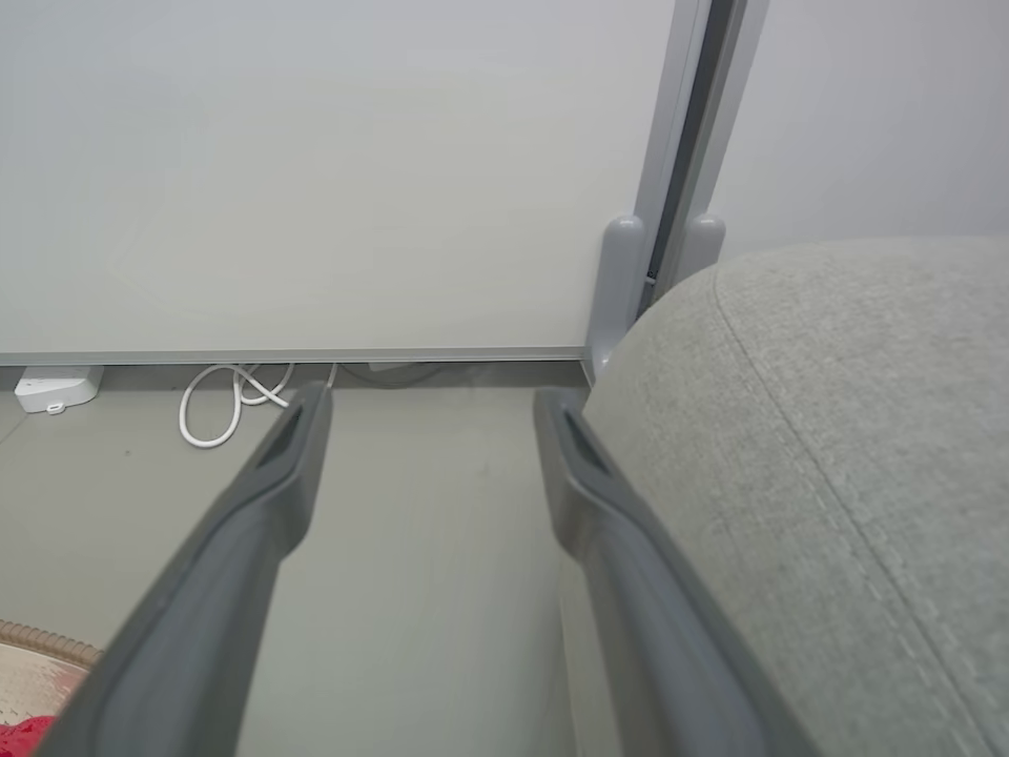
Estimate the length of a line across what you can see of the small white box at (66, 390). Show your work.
Real span ≈ 10.5 cm
Endpoints: (14, 390), (98, 390)
Apparent span = 98 − 14 = 84 px
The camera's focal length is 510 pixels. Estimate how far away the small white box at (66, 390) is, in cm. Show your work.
Depth = focal length × real span / apparent span = 510 × 10.5 / 84 = 63.8 cm
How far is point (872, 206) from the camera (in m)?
0.503
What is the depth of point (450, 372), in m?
0.716
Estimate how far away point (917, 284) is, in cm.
18.9
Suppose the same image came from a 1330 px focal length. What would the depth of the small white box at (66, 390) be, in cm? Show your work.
Depth = focal length × real span / apparent span = 1330 × 10.5 / 84 = 166.2 cm
